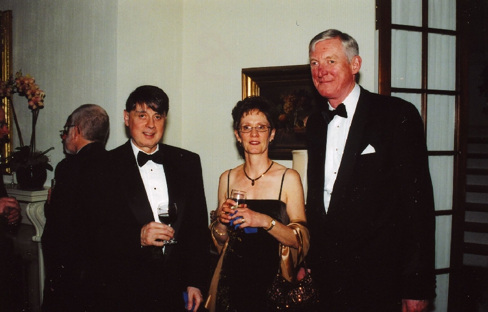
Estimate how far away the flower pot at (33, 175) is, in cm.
324.0
